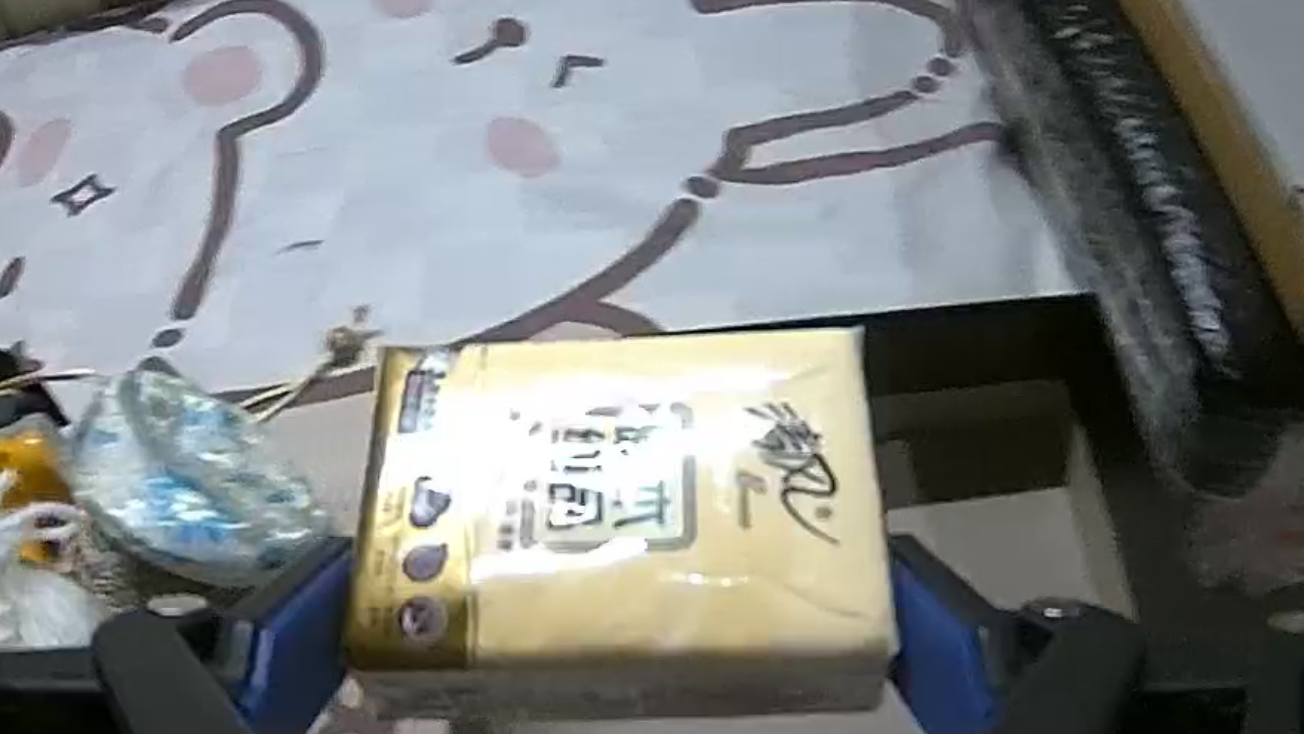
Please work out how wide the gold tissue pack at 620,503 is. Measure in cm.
6.5cm
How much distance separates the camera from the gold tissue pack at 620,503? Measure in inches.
5.3in
